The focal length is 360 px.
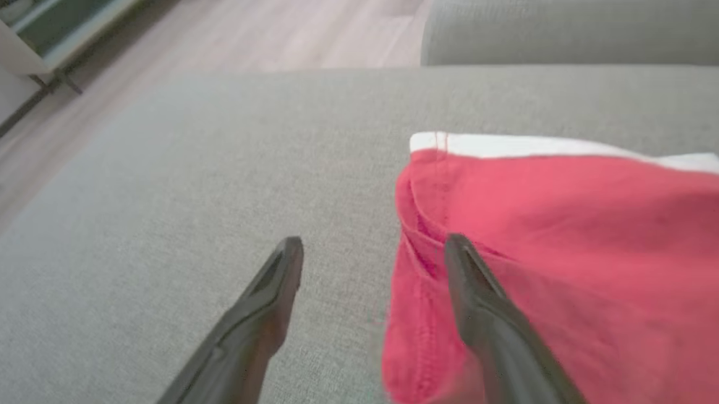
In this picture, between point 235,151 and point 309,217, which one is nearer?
point 309,217

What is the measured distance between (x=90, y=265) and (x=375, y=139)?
0.27 m

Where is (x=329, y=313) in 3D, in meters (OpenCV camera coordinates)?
(-0.017, 0.061, 0.194)

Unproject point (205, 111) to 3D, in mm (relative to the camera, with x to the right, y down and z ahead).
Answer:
(-175, -102, 412)

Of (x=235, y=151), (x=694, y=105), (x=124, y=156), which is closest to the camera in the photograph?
(x=694, y=105)

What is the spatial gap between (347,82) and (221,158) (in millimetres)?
137

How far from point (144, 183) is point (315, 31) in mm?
1169

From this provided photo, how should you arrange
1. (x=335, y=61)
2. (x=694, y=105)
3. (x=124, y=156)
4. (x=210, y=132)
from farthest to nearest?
(x=335, y=61) → (x=124, y=156) → (x=210, y=132) → (x=694, y=105)

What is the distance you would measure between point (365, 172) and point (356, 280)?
84mm

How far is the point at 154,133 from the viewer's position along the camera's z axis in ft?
1.41

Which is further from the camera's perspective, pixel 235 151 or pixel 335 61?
pixel 335 61

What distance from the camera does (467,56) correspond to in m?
0.47

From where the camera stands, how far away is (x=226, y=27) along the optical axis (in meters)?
1.70

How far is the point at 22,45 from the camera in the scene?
148.7 cm

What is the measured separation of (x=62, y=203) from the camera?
0.41 m

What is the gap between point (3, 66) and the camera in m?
1.67

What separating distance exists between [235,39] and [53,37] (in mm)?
923

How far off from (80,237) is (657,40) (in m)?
0.61

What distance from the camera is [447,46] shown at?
1.581 ft

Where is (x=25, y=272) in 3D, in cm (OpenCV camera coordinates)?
(-33.5, 7.0, 35.1)

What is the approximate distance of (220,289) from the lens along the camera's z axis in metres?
0.23

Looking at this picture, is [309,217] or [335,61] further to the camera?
[335,61]

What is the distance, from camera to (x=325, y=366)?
177mm
